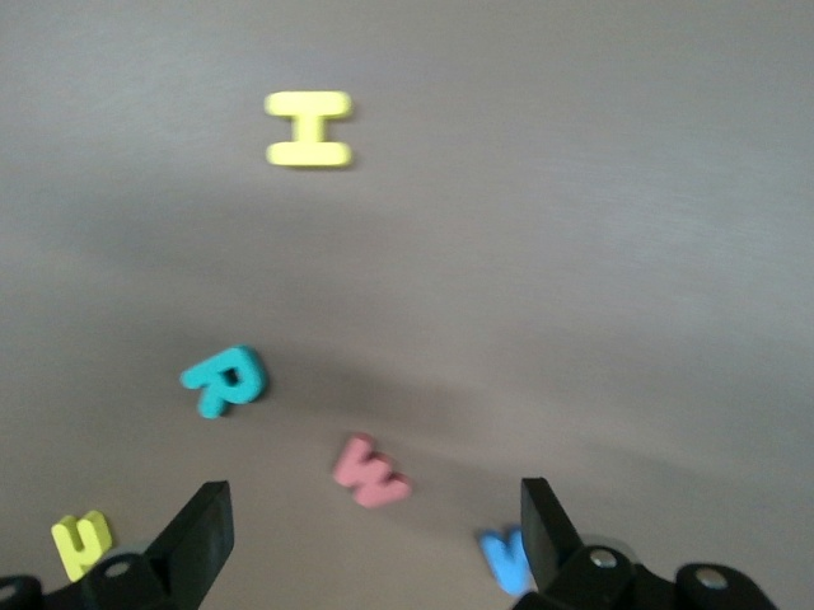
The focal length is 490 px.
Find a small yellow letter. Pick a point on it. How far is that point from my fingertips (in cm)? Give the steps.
Where the fingertips would meet: pixel (377, 486), depth ~ 16.4 cm
Small yellow letter: pixel (309, 108), depth ~ 20.5 cm
Forward = object depth - fingertip depth = 20.5 - 16.4 = 4.1 cm
Right of the fingertips ~ -3.1 cm
Down from the fingertips ~ -14.3 cm
Straight-line distance = sqrt(forward**2 + right**2 + down**2) = sqrt(4.1**2 + (-3.1)**2 + (-14.3)**2) = 15.2 cm
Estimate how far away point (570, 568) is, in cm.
10.2
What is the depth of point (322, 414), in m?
0.236
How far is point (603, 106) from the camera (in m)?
0.204
